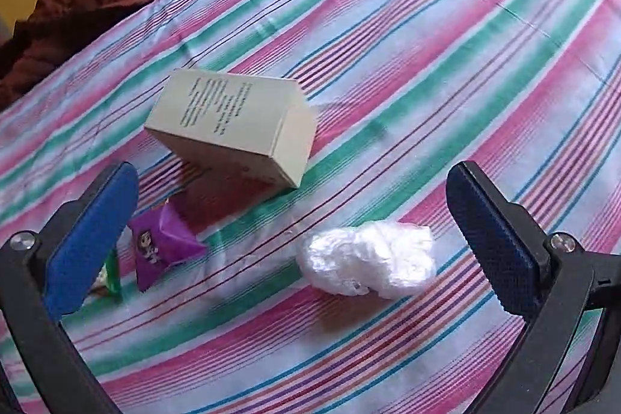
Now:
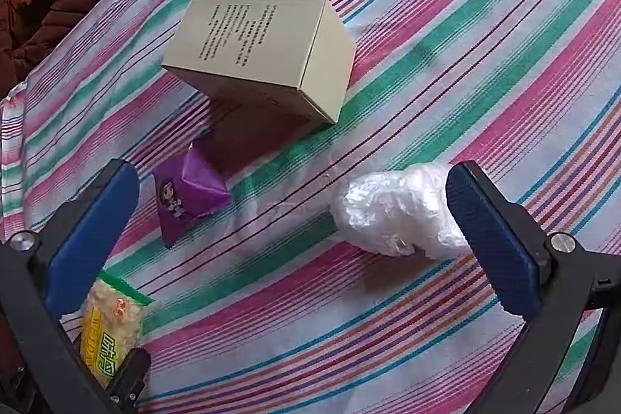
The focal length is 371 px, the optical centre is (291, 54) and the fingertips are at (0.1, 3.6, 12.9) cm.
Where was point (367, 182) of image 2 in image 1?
[328, 235]
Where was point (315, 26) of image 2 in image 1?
[286, 104]
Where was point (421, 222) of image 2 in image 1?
[374, 267]
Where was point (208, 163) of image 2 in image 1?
[181, 218]
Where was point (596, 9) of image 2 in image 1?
[533, 89]
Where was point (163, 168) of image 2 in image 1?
[139, 220]
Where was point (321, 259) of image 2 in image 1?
[284, 304]
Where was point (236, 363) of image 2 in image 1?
[207, 398]
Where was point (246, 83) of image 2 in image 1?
[222, 149]
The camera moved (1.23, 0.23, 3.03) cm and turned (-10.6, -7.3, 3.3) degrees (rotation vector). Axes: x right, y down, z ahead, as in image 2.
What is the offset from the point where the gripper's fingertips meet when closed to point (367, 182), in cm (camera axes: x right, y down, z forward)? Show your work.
In image 1: (328, 235)
Lens distortion: too large to triangulate
Estimated depth ~ 14.7 cm
Right of the camera ~ 3.2 cm
Down from the camera ~ 5.4 cm
From the fingertips = (right, down, depth) - fingertips = (3.2, 5.4, 14.7) - (0.1, 3.6, 12.9) = (3.1, 1.8, 1.8) cm
Between the fingers? no
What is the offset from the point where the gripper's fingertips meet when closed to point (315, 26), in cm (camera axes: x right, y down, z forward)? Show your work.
In image 1: (286, 104)
Lens distortion: small
Corrected for the turn = (286, 104) rotated by (10.6, 7.3, -3.3) degrees = (334, 34)
Shift in x = 334 - 315 = 19 px
Pixels from centre = 334 - 291 = 43 px
Depth = (focal length * move right - pixels from centre * move ahead) / shift = (371 * 1.23 - 43 * 3.03) / 19 = (456.33 - 130.29) / 19 = 326.04 / 19 = 17.2 cm
Right of the camera = (x - centre x) * depth / focal length = (315 - 291) * 17.2 / 371 = 1.1 cm
Down from the camera = (y - centre y) * depth / focal length = (26 - 54) * 17.2 / 371 = -1.3 cm
From the fingertips = (right, down, depth) - fingertips = (1.1, -1.3, 17.2) - (0.1, 3.6, 12.9) = (1.0, -4.9, 4.3) cm
Between the fingers? no
